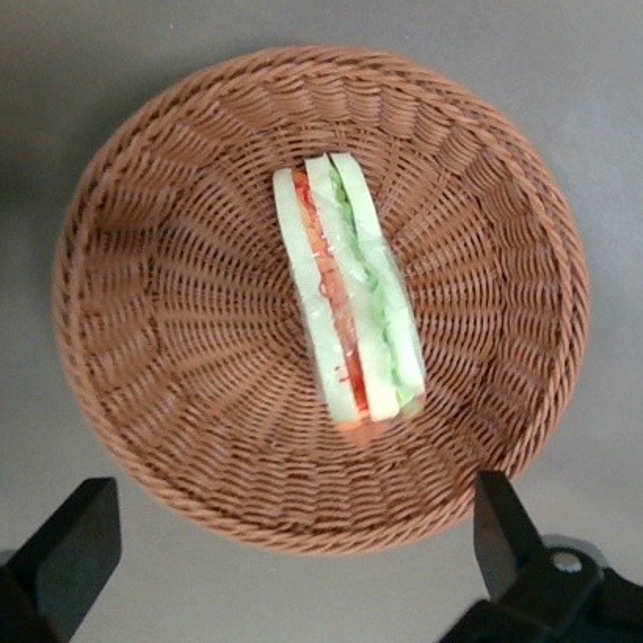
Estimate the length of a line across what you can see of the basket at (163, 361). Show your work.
True span ≈ 29.0 cm
Edges: (115, 455), (527, 140)
Span in pixels = √((527 − 115)² + (455 − 140)²) = 519 px
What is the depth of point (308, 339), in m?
0.296
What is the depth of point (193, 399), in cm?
38.7
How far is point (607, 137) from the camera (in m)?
0.368
